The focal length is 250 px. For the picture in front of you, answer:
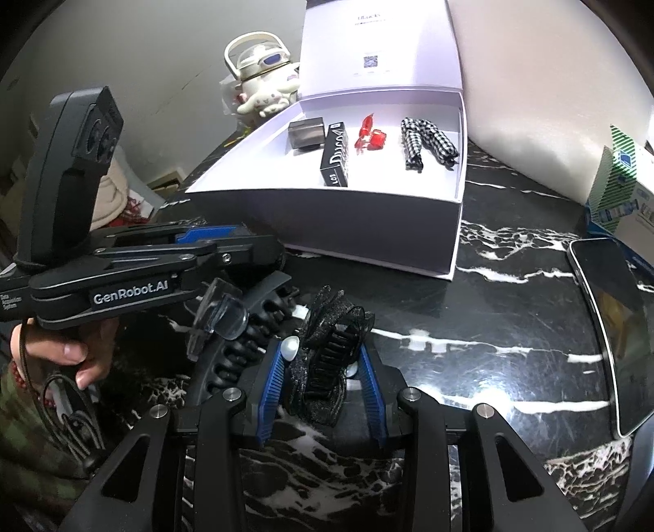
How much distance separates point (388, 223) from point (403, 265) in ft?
0.12

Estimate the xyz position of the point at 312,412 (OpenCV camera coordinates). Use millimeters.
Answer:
(-5, 64, 111)

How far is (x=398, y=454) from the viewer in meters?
0.10

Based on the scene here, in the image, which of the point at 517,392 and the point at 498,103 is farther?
the point at 498,103

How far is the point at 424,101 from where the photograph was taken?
0.734ft

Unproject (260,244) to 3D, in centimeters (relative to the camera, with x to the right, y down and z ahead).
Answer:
(-3.7, -2.1, 14.8)

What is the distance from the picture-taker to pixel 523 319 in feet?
0.36

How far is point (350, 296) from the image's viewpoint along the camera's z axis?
0.512 ft

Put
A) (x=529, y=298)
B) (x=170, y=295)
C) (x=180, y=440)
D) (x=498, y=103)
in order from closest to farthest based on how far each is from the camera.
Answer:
(x=180, y=440)
(x=170, y=295)
(x=529, y=298)
(x=498, y=103)

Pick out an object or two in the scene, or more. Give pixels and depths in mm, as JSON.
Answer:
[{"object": "desk", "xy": [490, 327], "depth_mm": 116}, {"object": "black glittery bow hair clip", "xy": [330, 348], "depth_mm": 109}]

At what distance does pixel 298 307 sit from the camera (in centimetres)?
16.2

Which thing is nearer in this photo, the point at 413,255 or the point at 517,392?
the point at 517,392

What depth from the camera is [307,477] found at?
9.9 cm

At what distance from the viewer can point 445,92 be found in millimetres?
201

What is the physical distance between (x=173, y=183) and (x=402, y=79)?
0.99 meters

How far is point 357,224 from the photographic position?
14.2 centimetres

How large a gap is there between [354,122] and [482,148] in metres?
0.17

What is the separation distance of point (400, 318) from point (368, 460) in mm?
79
